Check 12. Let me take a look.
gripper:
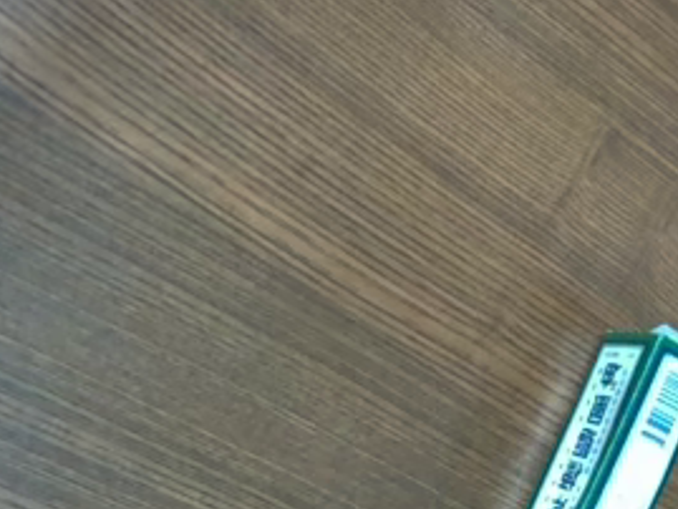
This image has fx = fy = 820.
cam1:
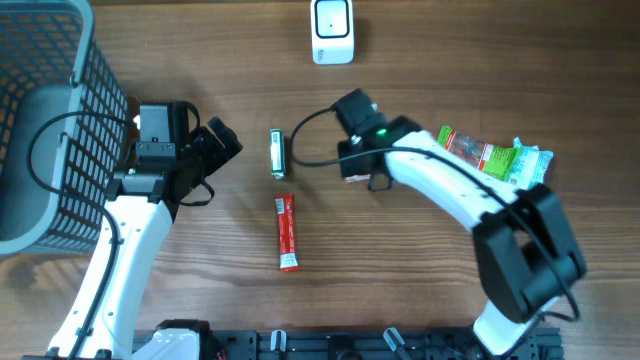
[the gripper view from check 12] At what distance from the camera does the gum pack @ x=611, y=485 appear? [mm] Relative to the camera, the gum pack @ x=611, y=485 sits at a depth of 226 millimeters.
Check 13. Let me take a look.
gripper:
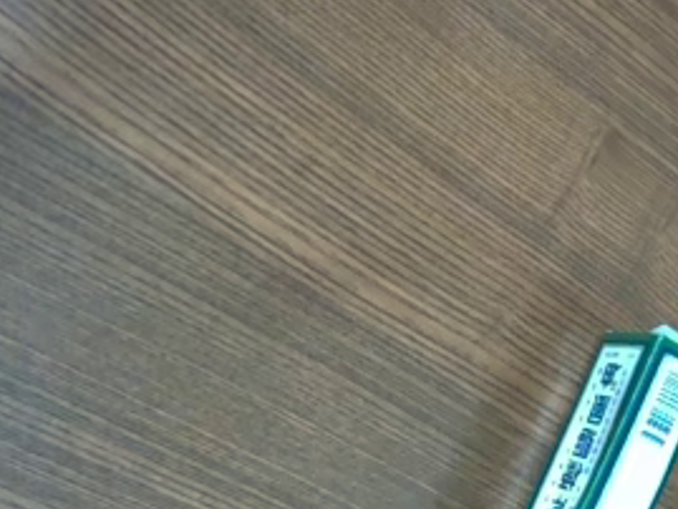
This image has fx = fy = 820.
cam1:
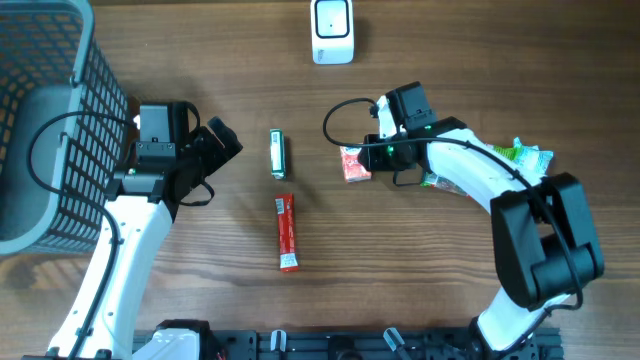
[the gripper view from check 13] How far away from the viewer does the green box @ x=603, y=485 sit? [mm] The z-distance from the camera to the green box @ x=603, y=485 is 227 millimeters.
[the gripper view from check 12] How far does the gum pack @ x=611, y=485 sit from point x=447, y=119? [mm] The estimated distance from the gum pack @ x=611, y=485 to point x=447, y=119 is 122 millimeters.
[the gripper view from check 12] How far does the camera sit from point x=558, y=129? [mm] The z-distance from the camera to point x=558, y=129 is 268 millimeters.
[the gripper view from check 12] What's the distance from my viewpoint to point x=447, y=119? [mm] The distance between the lens and point x=447, y=119 is 258 millimeters.
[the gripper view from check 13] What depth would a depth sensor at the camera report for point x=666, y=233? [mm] Point x=666, y=233 sits 277 millimeters from the camera.
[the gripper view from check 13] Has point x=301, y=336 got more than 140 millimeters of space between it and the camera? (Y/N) Y.
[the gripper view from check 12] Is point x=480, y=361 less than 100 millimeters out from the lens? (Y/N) N.
